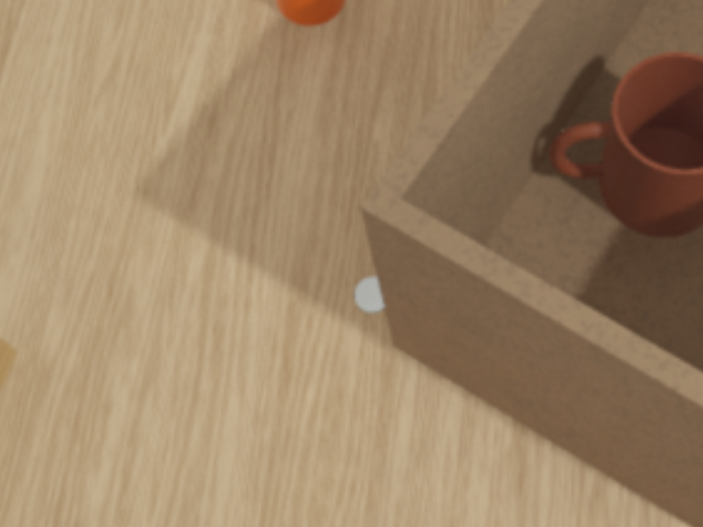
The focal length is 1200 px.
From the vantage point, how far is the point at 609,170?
757 mm

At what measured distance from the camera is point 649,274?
77.6 cm

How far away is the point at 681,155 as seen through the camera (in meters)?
0.801

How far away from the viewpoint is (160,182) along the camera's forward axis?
2.760ft

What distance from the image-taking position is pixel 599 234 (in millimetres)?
790

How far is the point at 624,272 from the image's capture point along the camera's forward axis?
0.779 meters

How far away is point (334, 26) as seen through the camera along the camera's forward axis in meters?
0.874

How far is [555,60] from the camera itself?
2.299 ft
